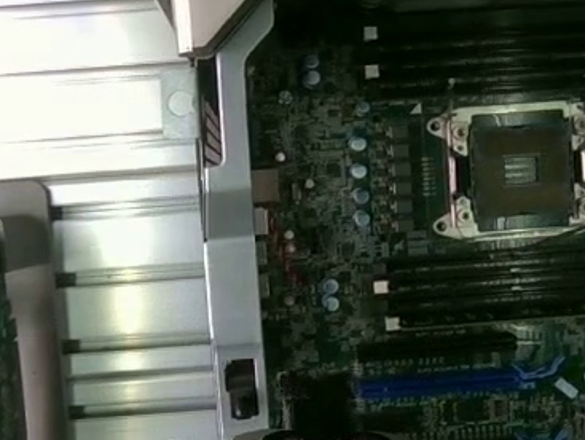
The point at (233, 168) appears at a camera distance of 217 mm.
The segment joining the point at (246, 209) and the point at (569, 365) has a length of 246 mm.
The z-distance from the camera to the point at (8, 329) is 335 mm.
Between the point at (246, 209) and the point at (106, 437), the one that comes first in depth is the point at (246, 209).
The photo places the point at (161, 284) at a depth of 368 mm.
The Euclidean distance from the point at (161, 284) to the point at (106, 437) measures 98 mm.
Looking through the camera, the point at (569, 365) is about 361 mm away.
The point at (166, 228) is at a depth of 367 mm.
